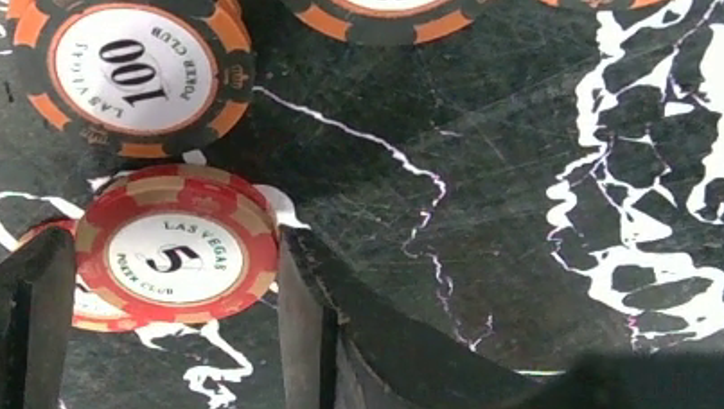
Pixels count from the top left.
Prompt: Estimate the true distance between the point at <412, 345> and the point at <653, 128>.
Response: Around 78 mm.

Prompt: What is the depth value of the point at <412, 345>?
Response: Around 91 mm.

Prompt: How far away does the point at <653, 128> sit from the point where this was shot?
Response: Around 148 mm.

